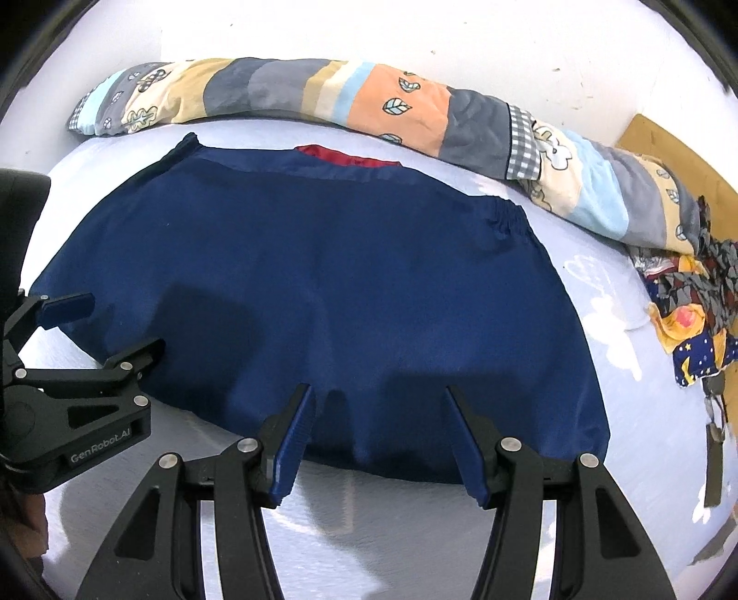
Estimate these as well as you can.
Looking at this photo, what's the depth of point (254, 402)? about 13.5 cm
Camera distance of point (488, 531)? about 13.1 cm
Give me the range from the camera to point (540, 443). about 14.4 cm
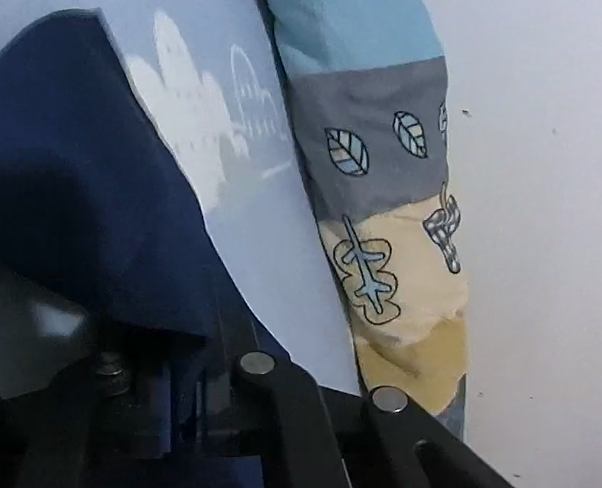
Looking at this photo, what's the depth of point (524, 359)? about 102.6 cm
Camera distance of point (363, 62)? about 40.2 cm
Give me the range from the camera to point (279, 367). about 8.7 cm
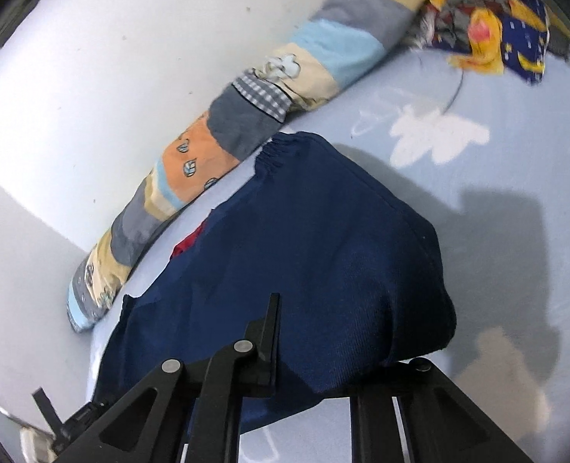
Looking at this photo, what's the depth of point (176, 61)? about 71.2 cm
Camera distance of point (447, 351)? about 11.2 cm
Give me the range from the camera to point (259, 357). about 7.4 cm
